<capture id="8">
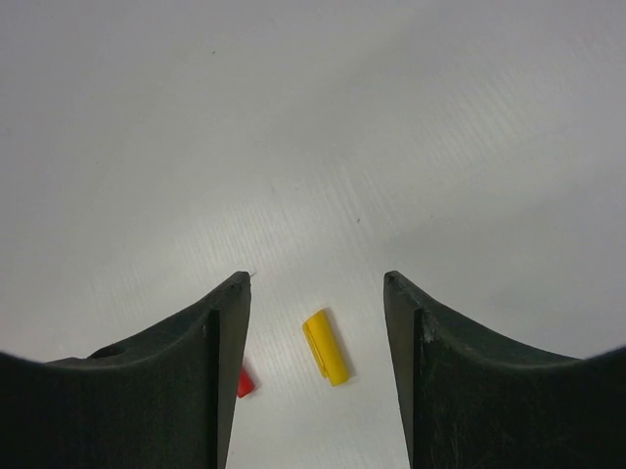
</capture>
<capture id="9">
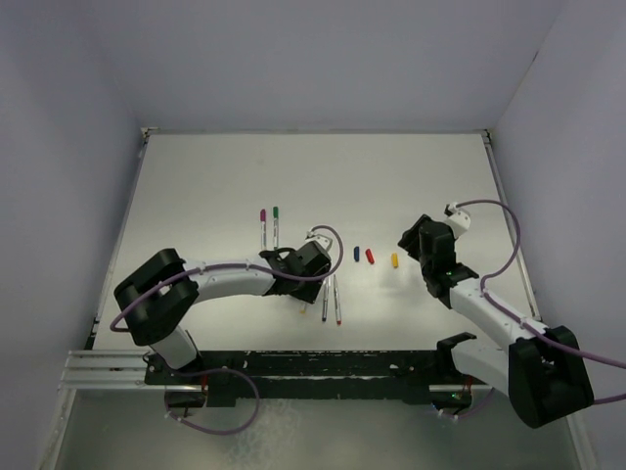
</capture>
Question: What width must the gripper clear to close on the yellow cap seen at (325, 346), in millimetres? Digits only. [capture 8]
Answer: 15

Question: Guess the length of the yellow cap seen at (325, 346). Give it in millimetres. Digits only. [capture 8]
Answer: 39

